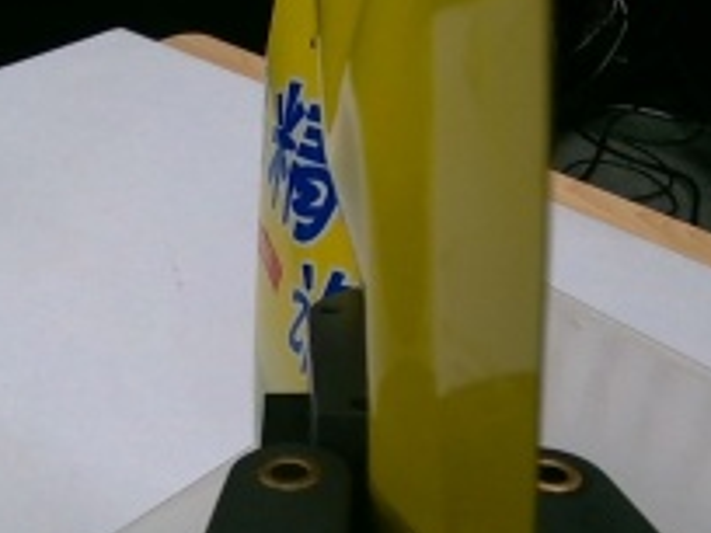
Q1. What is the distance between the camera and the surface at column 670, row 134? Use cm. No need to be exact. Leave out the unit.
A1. 188

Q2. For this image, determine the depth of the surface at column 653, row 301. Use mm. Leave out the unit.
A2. 349

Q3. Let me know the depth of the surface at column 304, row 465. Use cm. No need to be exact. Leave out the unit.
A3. 8

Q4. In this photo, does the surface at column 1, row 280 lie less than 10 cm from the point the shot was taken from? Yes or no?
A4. no

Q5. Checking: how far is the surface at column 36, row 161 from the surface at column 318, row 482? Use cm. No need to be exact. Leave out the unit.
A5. 45

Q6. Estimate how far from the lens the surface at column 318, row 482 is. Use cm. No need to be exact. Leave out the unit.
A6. 8

